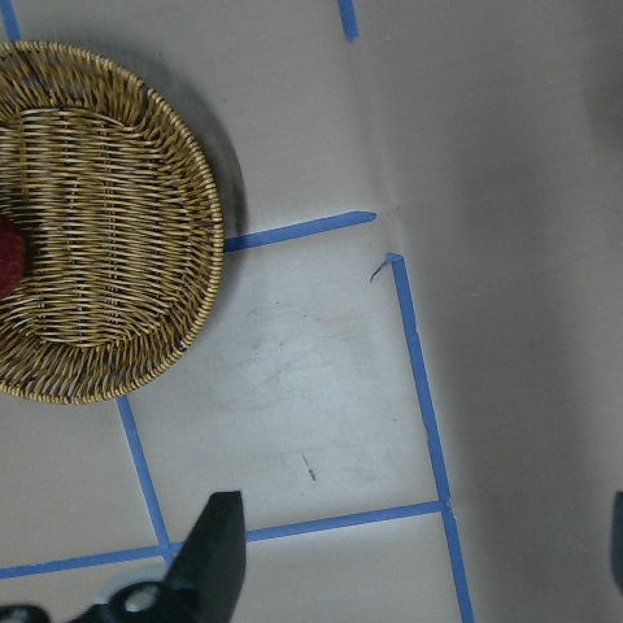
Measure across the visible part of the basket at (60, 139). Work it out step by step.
True size ≈ 23.9 cm
Opposite edges: (85, 51), (85, 403)
Size in the image = 403 - 51 = 352 px
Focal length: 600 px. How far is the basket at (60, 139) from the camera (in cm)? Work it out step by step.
Depth = focal length · true size / size in the image = 600 · 23.9 / 352 = 40.7 cm
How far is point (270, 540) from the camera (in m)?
0.487
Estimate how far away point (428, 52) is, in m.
0.409
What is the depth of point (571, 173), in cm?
42.0
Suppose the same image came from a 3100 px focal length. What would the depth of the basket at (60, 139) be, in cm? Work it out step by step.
Depth = focal length · true size / size in the image = 3100 · 23.9 / 352 = 210.5 cm
